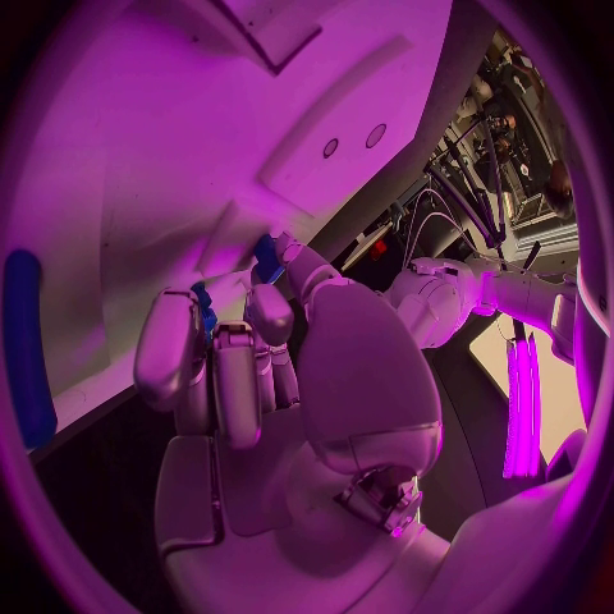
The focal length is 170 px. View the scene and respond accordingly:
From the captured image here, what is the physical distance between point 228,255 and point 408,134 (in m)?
0.218

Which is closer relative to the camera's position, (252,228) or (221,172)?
(221,172)

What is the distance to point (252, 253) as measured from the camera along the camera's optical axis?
0.135 meters

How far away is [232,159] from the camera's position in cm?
6.4

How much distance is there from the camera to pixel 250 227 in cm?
10.5

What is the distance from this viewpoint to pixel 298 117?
6.6cm

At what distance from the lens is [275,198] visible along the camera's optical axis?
0.354 feet

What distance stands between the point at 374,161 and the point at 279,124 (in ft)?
0.414

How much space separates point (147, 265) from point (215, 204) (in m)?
0.045

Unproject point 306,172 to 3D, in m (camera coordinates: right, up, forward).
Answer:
(0.003, 0.068, 0.096)

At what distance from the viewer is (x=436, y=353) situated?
207.4 centimetres

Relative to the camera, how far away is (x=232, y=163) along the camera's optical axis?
0.215 ft

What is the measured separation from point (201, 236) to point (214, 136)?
0.160ft

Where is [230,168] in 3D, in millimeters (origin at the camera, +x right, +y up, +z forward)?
(-33, 52, 67)

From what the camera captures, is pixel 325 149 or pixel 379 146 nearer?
pixel 325 149

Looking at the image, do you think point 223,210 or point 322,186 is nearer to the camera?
point 223,210

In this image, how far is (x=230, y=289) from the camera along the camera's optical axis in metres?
0.177
